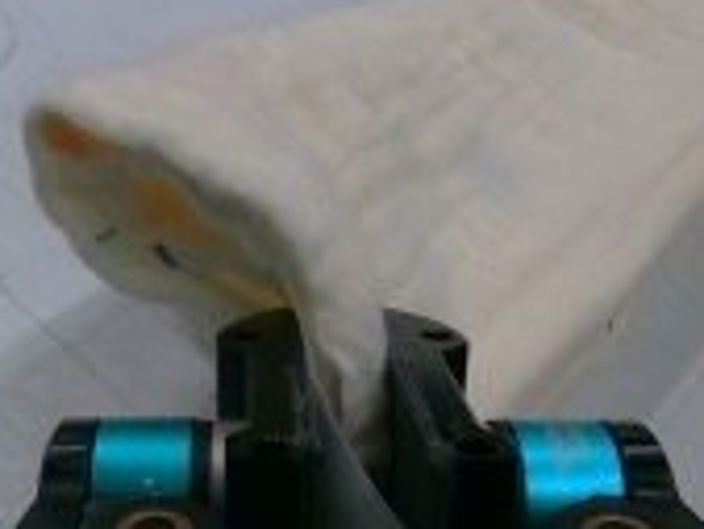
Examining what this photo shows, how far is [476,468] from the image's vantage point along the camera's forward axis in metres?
0.08

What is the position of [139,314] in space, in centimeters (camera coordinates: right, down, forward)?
(-4.5, 1.0, 18.6)

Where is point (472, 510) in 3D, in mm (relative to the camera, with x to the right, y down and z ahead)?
(10, 21, 77)

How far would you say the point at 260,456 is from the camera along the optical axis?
3.01 inches

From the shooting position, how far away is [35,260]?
191 millimetres

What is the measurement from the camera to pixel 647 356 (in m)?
0.21

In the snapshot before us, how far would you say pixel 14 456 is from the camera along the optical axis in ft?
0.52

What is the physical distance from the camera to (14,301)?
7.15 inches

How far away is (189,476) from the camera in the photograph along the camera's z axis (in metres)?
0.08

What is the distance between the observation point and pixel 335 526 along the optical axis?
3.42 inches

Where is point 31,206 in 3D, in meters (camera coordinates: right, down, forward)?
(-0.074, -0.013, 0.202)

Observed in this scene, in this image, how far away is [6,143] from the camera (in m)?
0.21
